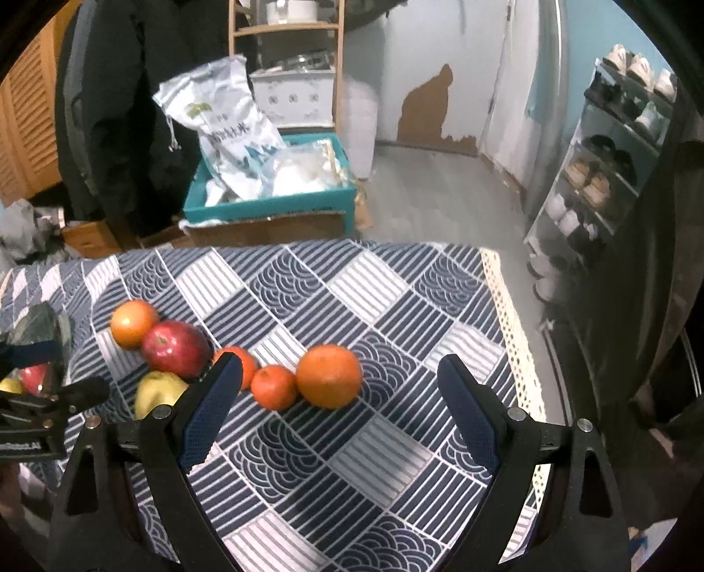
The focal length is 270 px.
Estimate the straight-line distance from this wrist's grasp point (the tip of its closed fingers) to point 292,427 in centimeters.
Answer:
15.8

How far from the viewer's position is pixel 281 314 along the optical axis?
31.3 centimetres

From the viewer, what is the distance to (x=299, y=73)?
0.520 m

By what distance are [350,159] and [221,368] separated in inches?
45.39

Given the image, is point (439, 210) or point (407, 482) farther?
point (439, 210)

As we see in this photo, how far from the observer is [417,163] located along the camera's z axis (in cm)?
135.6

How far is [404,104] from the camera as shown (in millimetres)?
1268

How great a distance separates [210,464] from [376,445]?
16.7 centimetres

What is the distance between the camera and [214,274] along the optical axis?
1.081ft

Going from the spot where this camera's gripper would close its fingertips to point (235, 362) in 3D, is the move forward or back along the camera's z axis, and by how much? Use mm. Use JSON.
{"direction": "back", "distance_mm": 24}

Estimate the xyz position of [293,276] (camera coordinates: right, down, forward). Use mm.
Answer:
(-58, -11, 336)

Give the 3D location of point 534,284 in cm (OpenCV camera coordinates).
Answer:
(74.0, 0.1, 84.2)

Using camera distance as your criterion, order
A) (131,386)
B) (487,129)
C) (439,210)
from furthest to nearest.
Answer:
(487,129)
(439,210)
(131,386)

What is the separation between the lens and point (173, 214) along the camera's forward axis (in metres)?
0.787

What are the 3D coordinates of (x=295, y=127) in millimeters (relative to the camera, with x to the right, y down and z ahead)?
(-122, -429, 645)

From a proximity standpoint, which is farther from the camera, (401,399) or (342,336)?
(342,336)

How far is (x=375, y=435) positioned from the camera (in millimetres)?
235

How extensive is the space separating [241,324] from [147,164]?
1.858 feet

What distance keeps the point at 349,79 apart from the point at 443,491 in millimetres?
1127

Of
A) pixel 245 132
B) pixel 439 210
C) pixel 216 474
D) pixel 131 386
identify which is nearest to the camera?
pixel 216 474

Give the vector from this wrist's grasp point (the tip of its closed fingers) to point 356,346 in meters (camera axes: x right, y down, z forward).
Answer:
(0.017, 0.032, 0.167)

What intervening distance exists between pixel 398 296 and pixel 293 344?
13.8 cm

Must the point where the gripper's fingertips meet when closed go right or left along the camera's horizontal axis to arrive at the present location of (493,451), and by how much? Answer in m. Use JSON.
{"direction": "right", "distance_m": 0.043}

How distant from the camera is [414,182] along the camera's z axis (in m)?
1.218

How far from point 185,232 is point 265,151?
246mm

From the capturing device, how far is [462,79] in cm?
110.5
